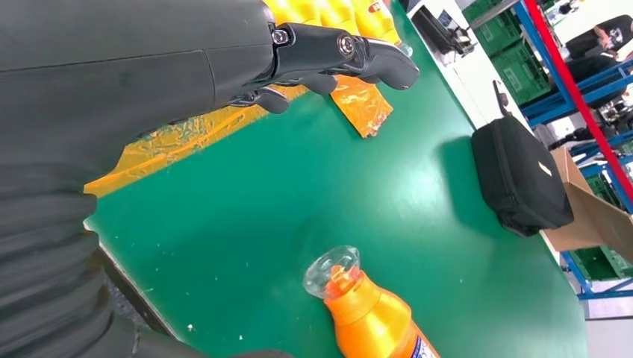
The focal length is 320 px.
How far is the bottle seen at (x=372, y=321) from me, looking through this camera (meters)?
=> 0.32 m.
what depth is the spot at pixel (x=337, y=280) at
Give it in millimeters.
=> It's 321 mm away.
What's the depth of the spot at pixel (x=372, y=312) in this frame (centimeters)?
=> The camera is 32 cm from the spot at pixel (x=372, y=312).
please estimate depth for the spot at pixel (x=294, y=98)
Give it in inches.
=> It's 18 in away.
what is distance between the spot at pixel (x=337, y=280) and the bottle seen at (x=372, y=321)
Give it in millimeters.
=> My estimate is 53 mm.
